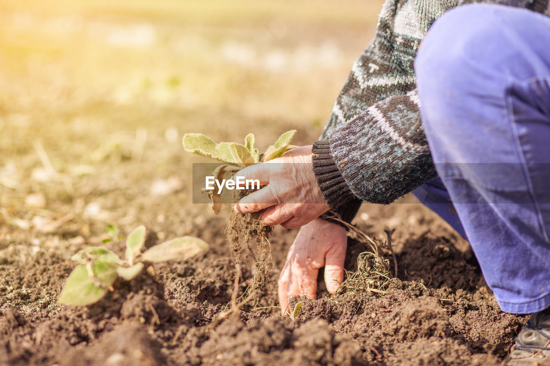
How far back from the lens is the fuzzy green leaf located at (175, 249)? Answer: It's roughly 63.5 centimetres from the lens.
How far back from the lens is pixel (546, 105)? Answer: It's roughly 58.5 centimetres from the lens.
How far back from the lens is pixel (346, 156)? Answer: It's roughly 70.8 centimetres from the lens.
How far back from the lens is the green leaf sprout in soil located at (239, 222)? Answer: It's roughly 80.4 centimetres from the lens.
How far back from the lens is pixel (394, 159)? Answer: It's roughly 67.8 centimetres from the lens.
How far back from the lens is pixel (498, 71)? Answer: It's roughly 58.1 centimetres from the lens.
